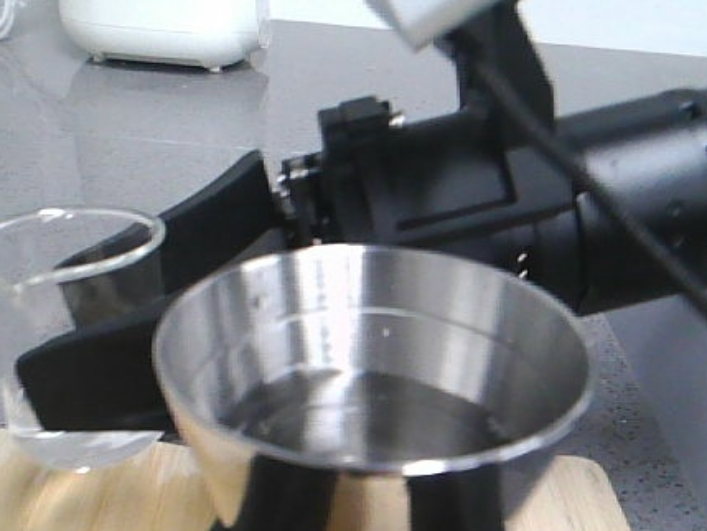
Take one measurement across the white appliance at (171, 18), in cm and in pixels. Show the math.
Real span ≈ 20.9 cm
Endpoints: (61, 18), (267, 18)
Span in pixels = 267 - 61 = 206 px
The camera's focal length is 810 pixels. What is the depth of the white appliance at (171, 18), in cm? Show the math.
Distance from the camera = focal length * real span / span in pixels = 810 * 20.9 / 206 = 82.2 cm
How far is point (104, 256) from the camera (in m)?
0.223
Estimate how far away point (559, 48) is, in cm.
117.3
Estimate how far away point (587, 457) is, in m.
0.342
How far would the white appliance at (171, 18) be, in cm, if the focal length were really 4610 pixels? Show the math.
Distance from the camera = focal length * real span / span in pixels = 4610 * 20.9 / 206 = 467.7 cm
